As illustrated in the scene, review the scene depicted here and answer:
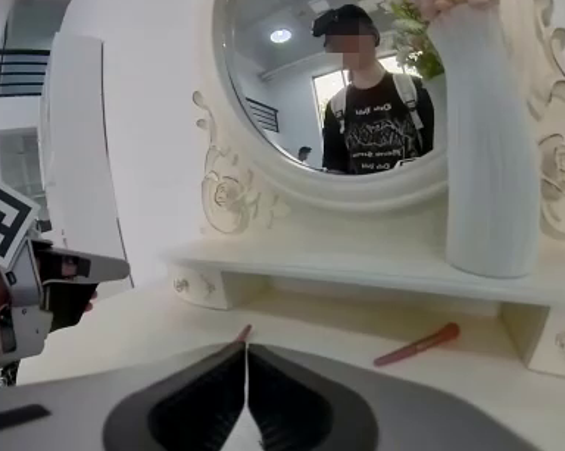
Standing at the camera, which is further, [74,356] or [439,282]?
[74,356]

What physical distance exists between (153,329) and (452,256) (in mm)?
399

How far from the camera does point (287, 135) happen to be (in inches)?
14.22

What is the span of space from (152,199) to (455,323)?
0.773 metres

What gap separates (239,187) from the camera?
0.400 metres

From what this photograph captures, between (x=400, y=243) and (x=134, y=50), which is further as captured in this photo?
(x=134, y=50)

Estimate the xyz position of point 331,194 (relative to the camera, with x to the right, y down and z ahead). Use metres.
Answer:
(0.069, -0.043, 0.307)

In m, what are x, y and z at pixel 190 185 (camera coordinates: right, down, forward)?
(-0.220, -0.098, 0.505)

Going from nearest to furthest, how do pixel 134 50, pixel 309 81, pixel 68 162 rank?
pixel 309 81 → pixel 134 50 → pixel 68 162

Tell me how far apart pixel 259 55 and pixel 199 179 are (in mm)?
285

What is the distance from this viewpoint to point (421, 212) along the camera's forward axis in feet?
0.872

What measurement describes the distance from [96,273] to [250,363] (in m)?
0.197

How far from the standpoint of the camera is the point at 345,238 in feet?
1.063

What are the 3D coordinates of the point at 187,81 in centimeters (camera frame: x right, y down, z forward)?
(-21.3, -34.2, 44.4)

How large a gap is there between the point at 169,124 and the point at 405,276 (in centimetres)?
59.9

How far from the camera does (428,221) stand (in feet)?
0.862

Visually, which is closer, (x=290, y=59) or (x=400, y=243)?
(x=400, y=243)

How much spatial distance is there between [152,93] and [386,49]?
0.607 m

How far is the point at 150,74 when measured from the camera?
1.736 ft

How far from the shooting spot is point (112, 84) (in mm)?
699

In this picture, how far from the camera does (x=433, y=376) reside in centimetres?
16.3

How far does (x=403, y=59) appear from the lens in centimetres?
30.3

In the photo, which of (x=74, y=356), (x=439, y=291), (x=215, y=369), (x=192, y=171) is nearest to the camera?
(x=215, y=369)
